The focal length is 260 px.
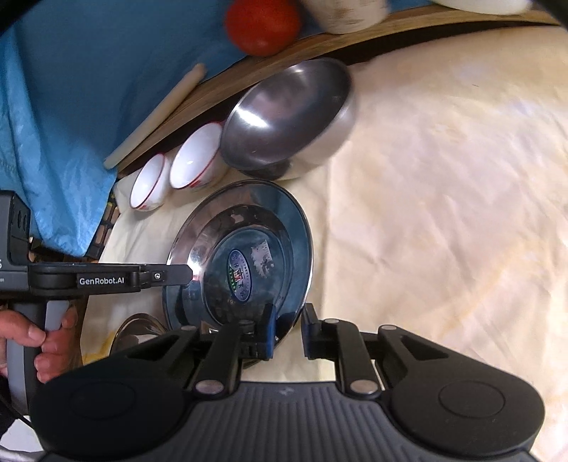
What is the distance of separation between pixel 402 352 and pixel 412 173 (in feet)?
0.480

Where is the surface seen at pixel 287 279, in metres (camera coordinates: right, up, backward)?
(0.001, -0.023, -0.168)

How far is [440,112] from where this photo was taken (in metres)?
0.170

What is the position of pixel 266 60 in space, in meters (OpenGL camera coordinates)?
(-0.019, 0.179, -0.209)

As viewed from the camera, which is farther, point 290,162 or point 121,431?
point 290,162

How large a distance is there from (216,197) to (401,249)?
0.151 metres

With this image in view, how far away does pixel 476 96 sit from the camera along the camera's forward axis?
15.2 cm

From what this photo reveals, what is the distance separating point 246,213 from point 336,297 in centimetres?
9.2

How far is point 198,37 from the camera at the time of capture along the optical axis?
0.226m

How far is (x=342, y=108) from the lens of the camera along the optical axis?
0.511 ft

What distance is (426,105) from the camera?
0.585 ft

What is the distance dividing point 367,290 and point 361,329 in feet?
0.087

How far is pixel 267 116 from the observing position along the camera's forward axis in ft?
0.750

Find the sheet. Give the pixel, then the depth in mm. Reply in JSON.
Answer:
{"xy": [88, 89], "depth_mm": 246}

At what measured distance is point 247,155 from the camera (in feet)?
0.732

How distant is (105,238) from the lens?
1.329 feet

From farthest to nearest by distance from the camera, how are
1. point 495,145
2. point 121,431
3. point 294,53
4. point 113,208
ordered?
1. point 113,208
2. point 294,53
3. point 495,145
4. point 121,431

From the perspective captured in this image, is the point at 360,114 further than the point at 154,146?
No
